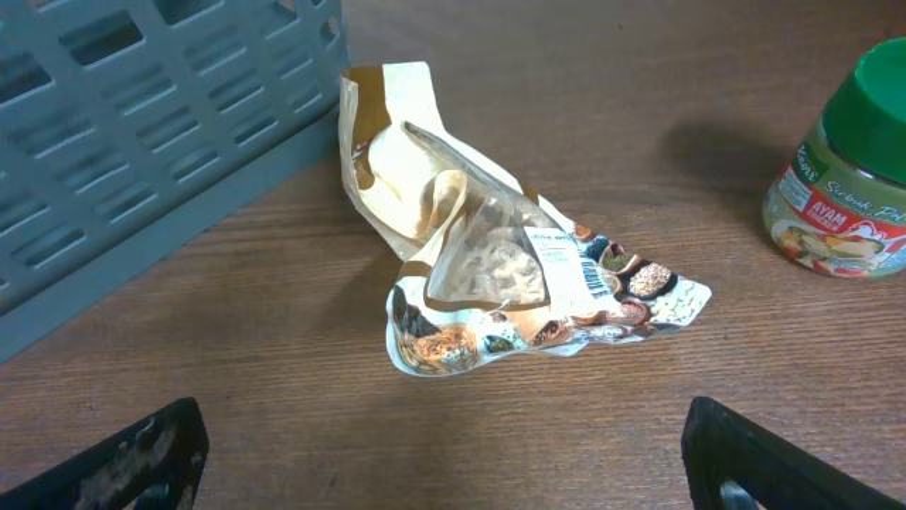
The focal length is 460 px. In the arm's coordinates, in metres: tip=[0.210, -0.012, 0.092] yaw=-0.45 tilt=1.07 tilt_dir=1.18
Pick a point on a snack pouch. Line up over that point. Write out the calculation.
Snack pouch: at (517, 284)
Spot straight below the gripper: (474, 501)
Error right in the image ≈ 0.020 m
Error up in the image ≈ 0.066 m
Image right, in the arm's axes = (cos(yaw), sin(yaw)) = (cos(-0.45), sin(-0.45)) = (0.900, -0.435)
Image up, in the arm's axes = (-sin(yaw), cos(yaw)) = (0.435, 0.900)
Move = error right × image right + error up × image up = 0.020 × (0.900, -0.435) + 0.066 × (0.435, 0.900) = (0.047, 0.051) m
Target = tip + move = (0.210, -0.012) + (0.047, 0.051) = (0.257, 0.039) m
Length of the move = √(0.047² + 0.051²) = 0.069 m
Already lined up (within 0.02 m)? 0.069 ≥ 0.02, so no
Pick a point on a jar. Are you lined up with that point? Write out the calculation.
Jar: at (835, 200)
Spot straight below the gripper: (474, 501)
Error right in the image ≈ 0.157 m
Error up in the image ≈ 0.106 m
Image right, in the arm's axes = (cos(yaw), sin(yaw)) = (cos(-0.45), sin(-0.45)) = (0.900, -0.435)
Image up, in the arm's axes = (-sin(yaw), cos(yaw)) = (0.435, 0.900)
Move = error right × image right + error up × image up = 0.157 × (0.900, -0.435) + 0.106 × (0.435, 0.900) = (0.187, 0.027) m
Target = tip + move = (0.210, -0.012) + (0.187, 0.027) = (0.397, 0.015) m
Length of the move = √(0.187² + 0.027²) = 0.189 m
Lined up (within 0.02 m)? 0.189 ≥ 0.02, so no
